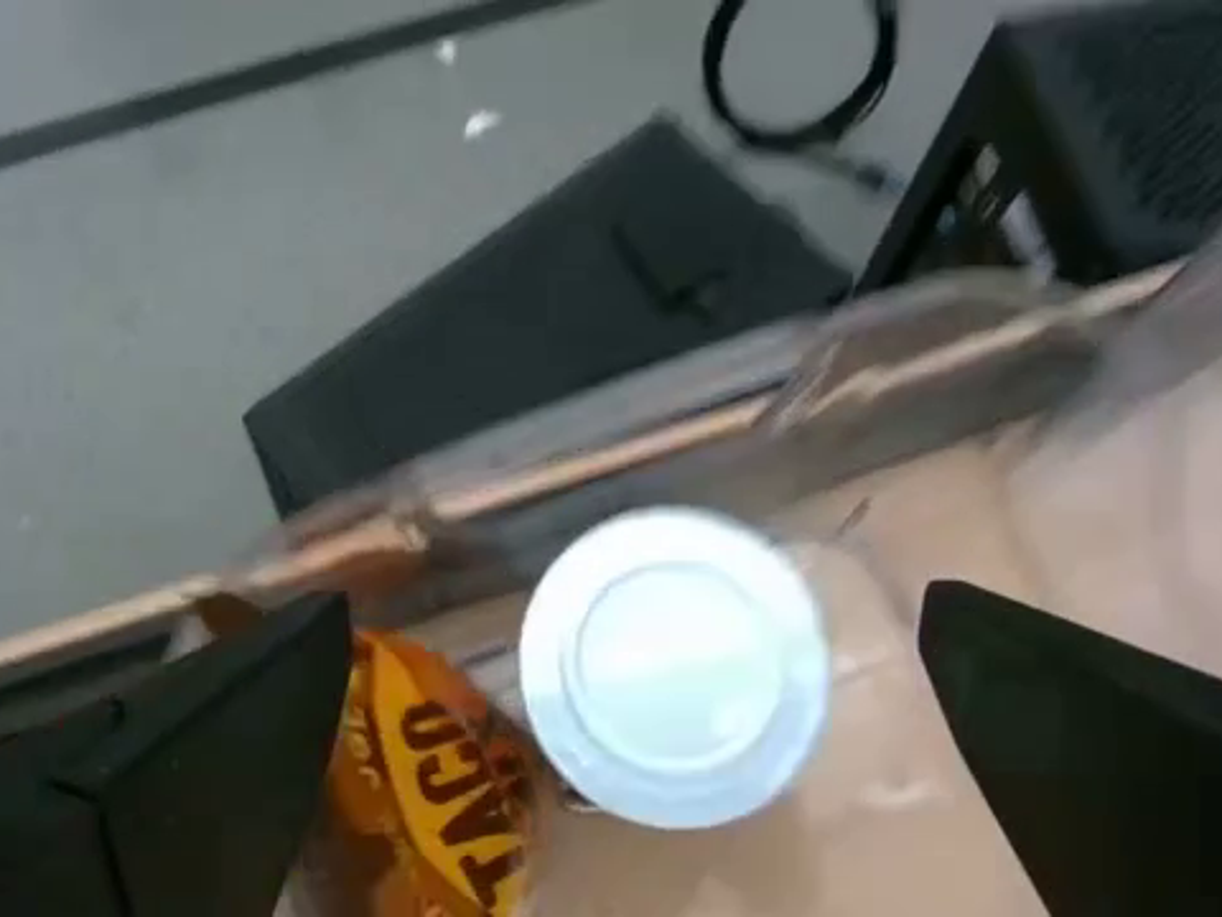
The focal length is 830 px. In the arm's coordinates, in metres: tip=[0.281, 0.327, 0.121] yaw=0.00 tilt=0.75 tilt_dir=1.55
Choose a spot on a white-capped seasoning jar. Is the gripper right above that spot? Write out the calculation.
White-capped seasoning jar: pixel (675, 668)
Where the gripper would land: (623, 629)
Offset right in the image ≈ 0.008 m
Offset up in the image ≈ -0.005 m
Image right, in the arm's axes = (cos(yaw), sin(yaw)) = (cos(0.00), sin(0.00)) = (1.000, 0.000)
Image up, in the arm's axes = (-sin(yaw), cos(yaw)) = (0.000, 1.000)
Move = offset right × image right + offset up × image up = 0.008 × (1.000, 0.000) + (-0.005) × (0.000, 1.000) = (0.008, -0.005) m
Target = tip + move = (0.281, 0.327) + (0.008, -0.005) = (0.289, 0.322) m
Length of the move = √(0.008² + (-0.005)²) = 0.009 m
Lined up (within 0.02 m)? 0.009 < 0.02, so yes
